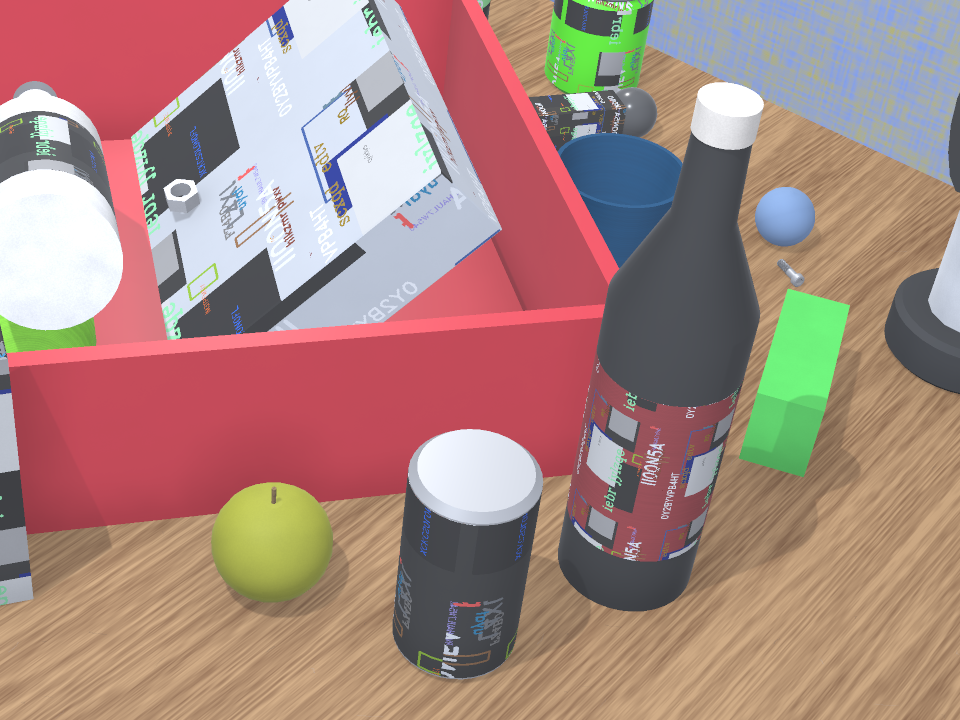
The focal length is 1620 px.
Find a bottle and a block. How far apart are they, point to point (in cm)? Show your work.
Bottle: pixel (54, 214), depth ~ 83.4 cm
Block: pixel (795, 383), depth ~ 97.3 cm
Gap in the image plane ~ 41.7 cm
Depth gap = 97.3 - 83.4 = 13.9 cm
Straight-line distance = sqrt(gap in the image plane**2 + depth gap**2) = sqrt(41.7**2 + 13.9**2) = 44.0 cm
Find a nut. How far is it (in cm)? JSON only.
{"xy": [180, 190], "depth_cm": 101.9}
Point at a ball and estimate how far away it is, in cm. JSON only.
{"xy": [638, 111], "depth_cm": 124.4}
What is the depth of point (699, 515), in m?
0.861
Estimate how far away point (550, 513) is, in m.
0.943
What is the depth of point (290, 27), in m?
1.063
